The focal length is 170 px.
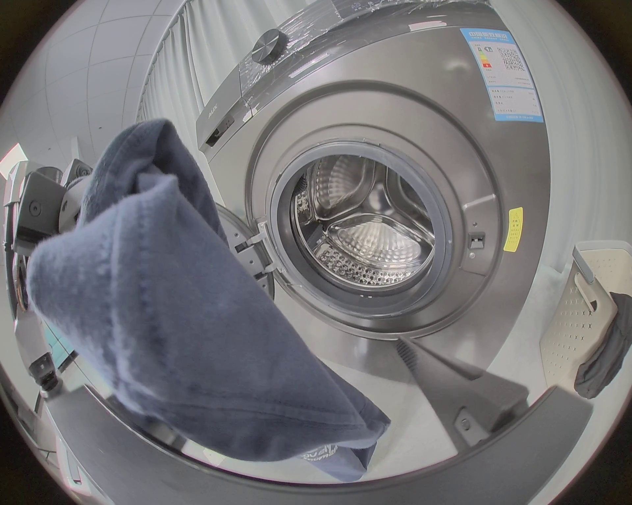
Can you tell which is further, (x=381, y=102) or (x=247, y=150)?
(x=247, y=150)

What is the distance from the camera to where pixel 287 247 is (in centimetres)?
37.0

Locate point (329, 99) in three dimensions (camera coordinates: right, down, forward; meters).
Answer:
(0.016, -0.193, 0.170)

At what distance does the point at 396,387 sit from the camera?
1.292 feet

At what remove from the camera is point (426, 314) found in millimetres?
253

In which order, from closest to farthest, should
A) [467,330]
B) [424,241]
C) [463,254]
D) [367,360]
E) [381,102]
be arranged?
[381,102]
[463,254]
[467,330]
[367,360]
[424,241]

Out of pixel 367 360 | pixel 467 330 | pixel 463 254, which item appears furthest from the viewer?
pixel 367 360

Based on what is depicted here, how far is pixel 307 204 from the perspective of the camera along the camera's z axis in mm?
608

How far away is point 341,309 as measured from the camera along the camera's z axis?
358 mm

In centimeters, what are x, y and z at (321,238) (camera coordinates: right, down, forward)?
(1.7, -5.2, 63.5)

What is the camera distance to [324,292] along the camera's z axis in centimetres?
37.6

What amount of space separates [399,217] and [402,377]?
46.1 centimetres

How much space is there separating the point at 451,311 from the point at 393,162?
242 millimetres

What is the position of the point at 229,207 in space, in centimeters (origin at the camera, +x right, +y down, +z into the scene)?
(-21.8, -11.0, 39.2)

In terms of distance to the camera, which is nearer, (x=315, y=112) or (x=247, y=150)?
(x=315, y=112)

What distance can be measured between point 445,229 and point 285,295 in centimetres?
38.7

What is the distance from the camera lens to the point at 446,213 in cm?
17.0

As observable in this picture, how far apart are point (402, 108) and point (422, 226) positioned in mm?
391

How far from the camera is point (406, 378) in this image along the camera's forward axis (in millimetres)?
374

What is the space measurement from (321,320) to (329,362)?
0.860 ft

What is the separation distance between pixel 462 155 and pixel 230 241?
396mm

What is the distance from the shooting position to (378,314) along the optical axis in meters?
0.31

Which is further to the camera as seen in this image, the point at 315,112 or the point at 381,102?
the point at 315,112
